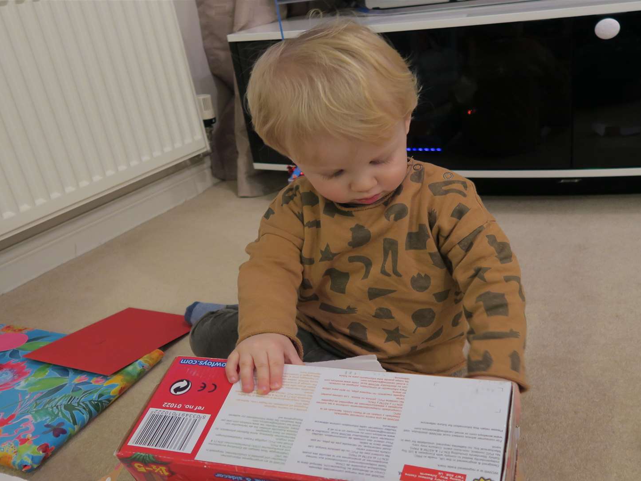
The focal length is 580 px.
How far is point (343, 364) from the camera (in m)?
0.61
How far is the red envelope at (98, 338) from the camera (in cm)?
100.9
